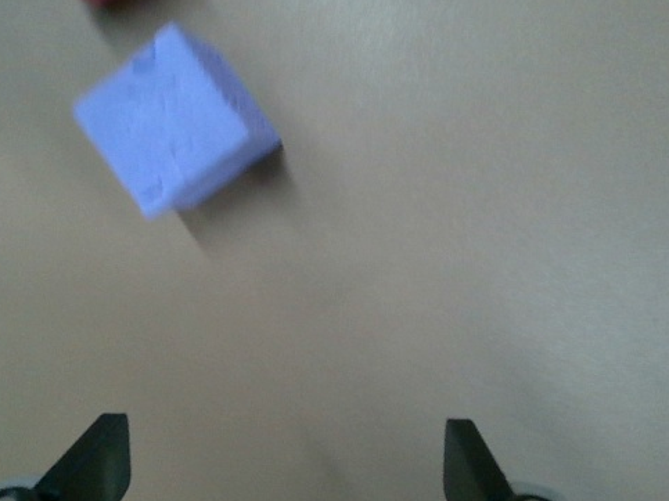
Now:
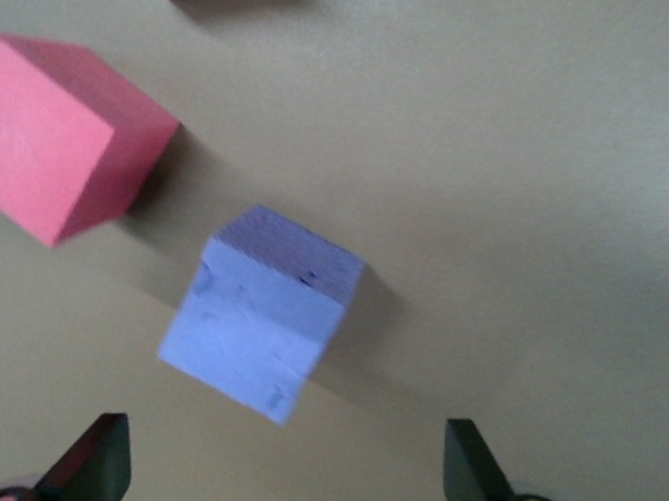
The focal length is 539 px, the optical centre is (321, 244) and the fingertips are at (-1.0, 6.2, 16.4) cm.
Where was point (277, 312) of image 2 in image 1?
[193, 115]
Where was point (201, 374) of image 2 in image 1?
[101, 142]
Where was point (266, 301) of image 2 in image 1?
[189, 102]
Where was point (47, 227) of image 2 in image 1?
out of view
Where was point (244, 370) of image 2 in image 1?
[139, 152]
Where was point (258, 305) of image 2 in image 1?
[180, 103]
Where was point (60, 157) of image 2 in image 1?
out of view
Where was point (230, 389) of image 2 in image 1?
[119, 165]
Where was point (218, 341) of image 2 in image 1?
[131, 120]
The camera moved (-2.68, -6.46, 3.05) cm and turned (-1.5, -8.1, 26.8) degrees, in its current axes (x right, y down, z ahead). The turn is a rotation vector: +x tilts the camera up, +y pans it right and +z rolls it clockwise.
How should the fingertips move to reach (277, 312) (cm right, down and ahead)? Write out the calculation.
In image 1: (193, 115)
Lens distortion: small
Without the rotation = (193, 115) rotated by (1.5, 8.1, -26.8) degrees = (222, 157)
Shift in y = 157 - 312 = -155 px
Pixels from centre = 157 - 244 = -87 px
Depth = (focal length * move down - pixels from centre * move ahead) / shift = (539 * (-6.46) - (-87) * 3.05) / (-155) = (-3481.94 - (-265.35)) / (-155) = -3216.59 / (-155) = 20.8 cm
Right of the camera = (x - centre x) * depth / focal length = (277 - 321) * 20.8 / 539 = -1.7 cm
Down from the camera = (y - centre y) * depth / focal length = (312 - 244) * 20.8 / 539 = 2.6 cm
Offset = (right, down, depth) - fingertips = (-1.7, 2.6, 20.8) - (-1.0, 6.2, 16.4) = (-0.7, -3.6, 4.4) cm
Between the fingers? no
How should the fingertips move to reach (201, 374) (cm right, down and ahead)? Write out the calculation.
In image 1: (101, 142)
Lens distortion: small
Without the rotation = (101, 142) rotated by (1.5, 8.1, -26.8) degrees = (159, 222)
Shift in y = 222 - 374 = -152 px
Pixels from centre = 222 - 244 = -22 px
Depth = (focal length * move down - pixels from centre * move ahead) / shift = (539 * (-6.46) - (-22) * 3.05) / (-152) = (-3481.94 - (-67.1)) / (-152) = -3414.84 / (-152) = 22.5 cm
Right of the camera = (x - centre x) * depth / focal length = (201 - 321) * 22.5 / 539 = -5.0 cm
Down from the camera = (y - centre y) * depth / focal length = (374 - 244) * 22.5 / 539 = 5.4 cm
Offset = (right, down, depth) - fingertips = (-5.0, 5.4, 22.5) - (-1.0, 6.2, 16.4) = (-4.0, -0.8, 6.1) cm
Between the fingers? no
